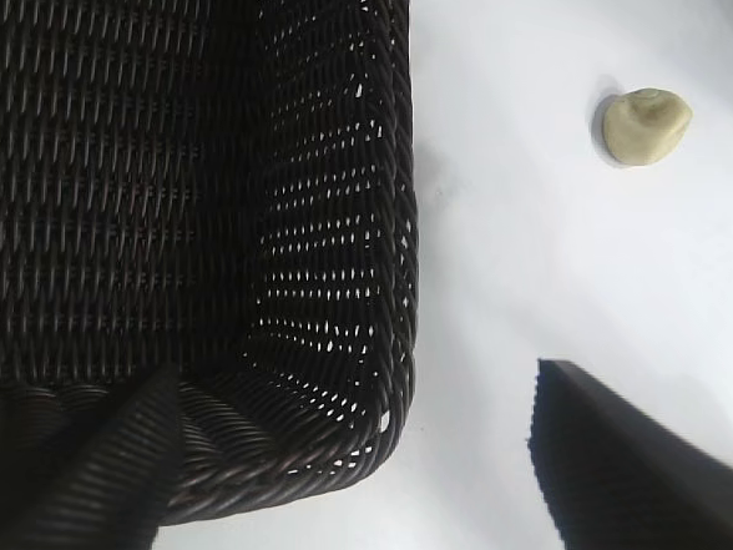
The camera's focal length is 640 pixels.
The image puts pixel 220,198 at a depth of 321 mm.
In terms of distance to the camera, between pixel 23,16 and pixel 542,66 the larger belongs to pixel 542,66.
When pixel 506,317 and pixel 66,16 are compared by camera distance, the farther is pixel 506,317.
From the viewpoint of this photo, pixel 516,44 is 422 mm away.
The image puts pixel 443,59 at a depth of 392 mm.
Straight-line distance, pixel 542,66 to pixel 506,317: 173 mm.
